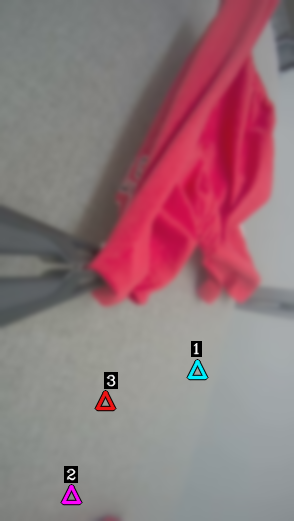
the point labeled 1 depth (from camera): 0.261 meters
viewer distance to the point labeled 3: 0.155 meters
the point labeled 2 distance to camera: 0.137 meters
